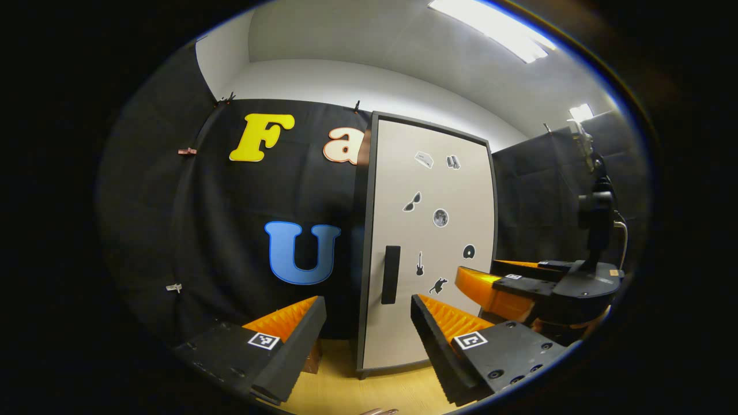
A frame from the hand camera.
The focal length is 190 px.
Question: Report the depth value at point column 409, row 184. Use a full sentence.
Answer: Along the camera's viewing axis, point column 409, row 184 is 410 millimetres out.

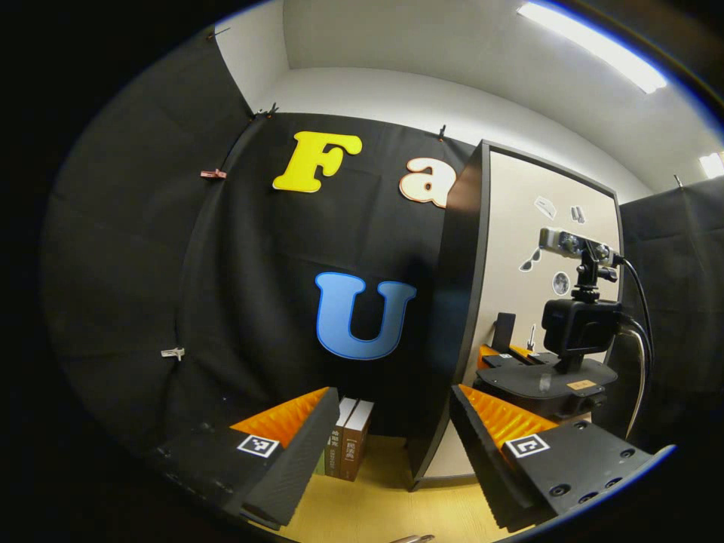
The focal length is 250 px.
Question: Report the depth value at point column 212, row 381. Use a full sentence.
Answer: Along the camera's viewing axis, point column 212, row 381 is 708 millimetres out.

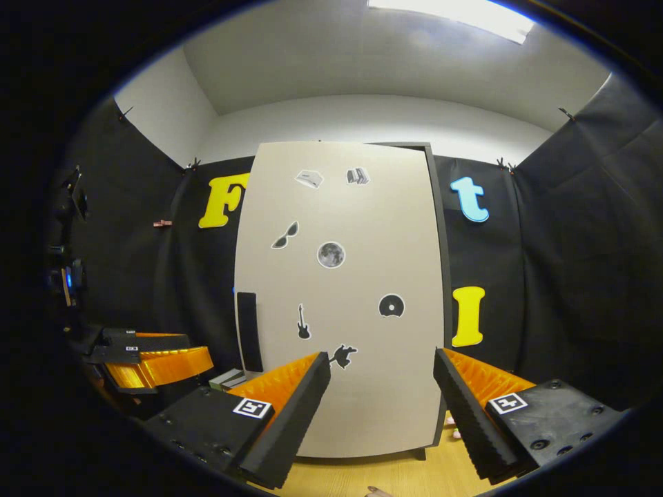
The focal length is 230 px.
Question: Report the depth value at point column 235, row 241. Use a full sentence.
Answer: Along the camera's viewing axis, point column 235, row 241 is 904 millimetres out.

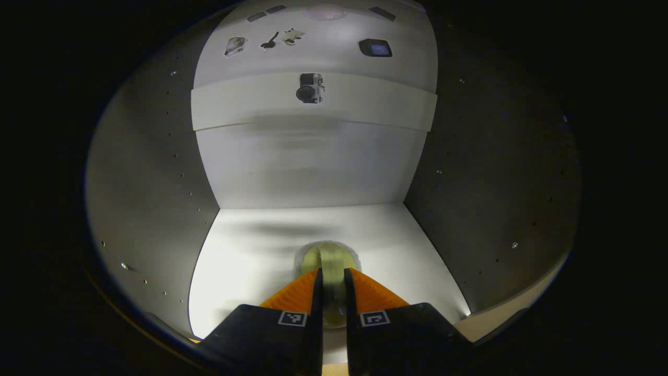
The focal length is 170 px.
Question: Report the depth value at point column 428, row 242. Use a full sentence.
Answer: Along the camera's viewing axis, point column 428, row 242 is 232 millimetres out.

